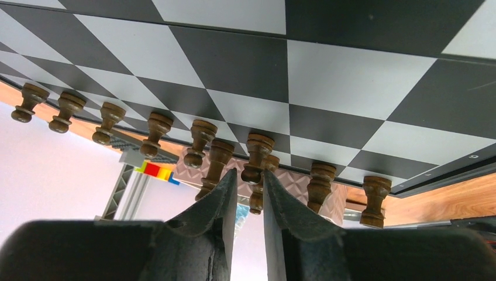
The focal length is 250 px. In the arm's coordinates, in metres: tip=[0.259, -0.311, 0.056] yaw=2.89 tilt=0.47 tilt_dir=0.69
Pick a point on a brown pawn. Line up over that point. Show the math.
Brown pawn: pixel (256, 158)
Going straight down, the gripper lands at: (250, 172)
Offset right in the image: about 0.001 m
Offset up in the image: about 0.004 m
Image right, in the arm's axes = (cos(yaw), sin(yaw)) = (cos(2.89), sin(2.89)) = (-0.969, 0.249)
Image up, in the arm's axes = (-sin(yaw), cos(yaw)) = (-0.249, -0.969)
Move = offset right * image right + offset up * image up = 0.001 * (-0.969, 0.249) + 0.004 * (-0.249, -0.969) = (-0.002, -0.004) m
Goal = tip + move = (0.259, -0.311) + (-0.002, -0.004) = (0.257, -0.315) m
Length of the move = sqrt((-0.002)^2 + (-0.004)^2) = 0.004 m
Lined up to begin with (within 0.02 m)? 0.004 < 0.02, so yes
